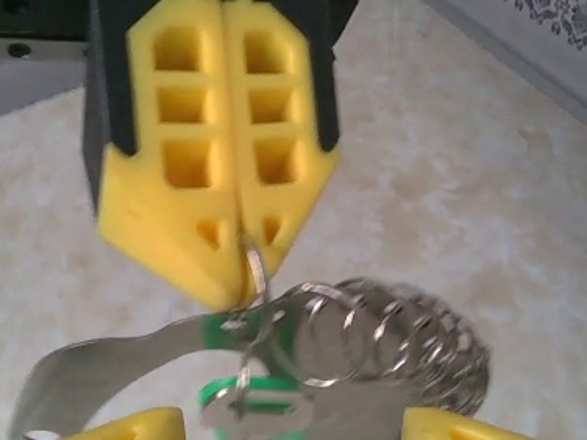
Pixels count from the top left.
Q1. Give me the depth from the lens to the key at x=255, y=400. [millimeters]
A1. Its depth is about 126 mm.

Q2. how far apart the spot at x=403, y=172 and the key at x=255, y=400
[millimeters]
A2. approx 506 mm

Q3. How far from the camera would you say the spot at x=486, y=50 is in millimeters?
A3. About 728 mm.

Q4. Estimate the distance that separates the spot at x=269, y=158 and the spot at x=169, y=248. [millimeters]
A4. I get 30 mm.

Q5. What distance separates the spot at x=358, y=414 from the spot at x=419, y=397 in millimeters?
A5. About 13 mm apart.

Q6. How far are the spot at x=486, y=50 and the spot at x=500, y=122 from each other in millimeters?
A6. It's about 130 mm.

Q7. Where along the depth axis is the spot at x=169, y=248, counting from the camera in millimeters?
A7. Around 124 mm.

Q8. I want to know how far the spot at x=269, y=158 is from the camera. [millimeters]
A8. It's 135 mm away.

